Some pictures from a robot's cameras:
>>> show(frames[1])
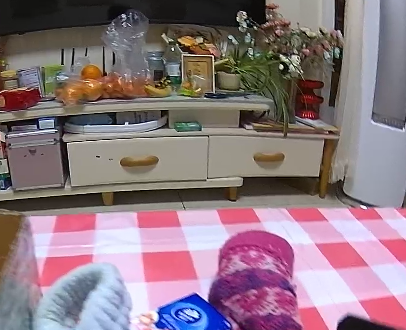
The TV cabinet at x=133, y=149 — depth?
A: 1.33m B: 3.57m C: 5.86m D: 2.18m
A
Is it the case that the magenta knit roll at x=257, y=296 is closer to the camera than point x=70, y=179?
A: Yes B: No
A
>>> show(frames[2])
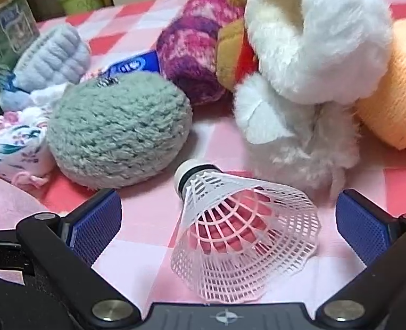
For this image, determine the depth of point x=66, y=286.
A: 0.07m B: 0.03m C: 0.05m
A
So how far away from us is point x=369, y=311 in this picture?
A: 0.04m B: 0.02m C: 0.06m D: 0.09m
C
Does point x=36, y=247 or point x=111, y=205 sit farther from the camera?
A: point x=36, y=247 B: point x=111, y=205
B
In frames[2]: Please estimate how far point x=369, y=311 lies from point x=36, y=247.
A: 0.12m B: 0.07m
B
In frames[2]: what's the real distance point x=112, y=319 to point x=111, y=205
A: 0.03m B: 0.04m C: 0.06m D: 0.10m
C
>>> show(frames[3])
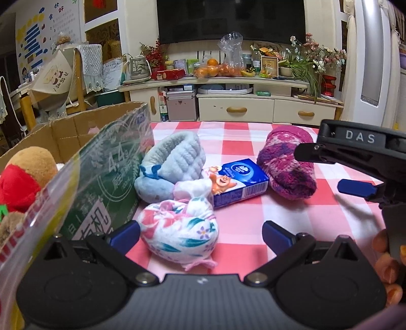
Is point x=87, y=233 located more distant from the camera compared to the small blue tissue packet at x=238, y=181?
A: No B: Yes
A
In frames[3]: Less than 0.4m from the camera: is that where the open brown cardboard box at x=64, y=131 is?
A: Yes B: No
A
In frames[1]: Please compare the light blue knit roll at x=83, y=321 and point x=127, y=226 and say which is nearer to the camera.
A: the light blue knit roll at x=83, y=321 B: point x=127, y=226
A
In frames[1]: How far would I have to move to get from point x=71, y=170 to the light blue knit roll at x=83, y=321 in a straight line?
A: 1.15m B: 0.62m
A
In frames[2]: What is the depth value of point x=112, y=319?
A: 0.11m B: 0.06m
B
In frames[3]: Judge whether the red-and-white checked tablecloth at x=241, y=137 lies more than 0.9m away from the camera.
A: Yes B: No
B
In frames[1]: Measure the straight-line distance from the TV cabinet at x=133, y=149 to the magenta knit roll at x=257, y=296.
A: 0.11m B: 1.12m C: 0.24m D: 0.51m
B
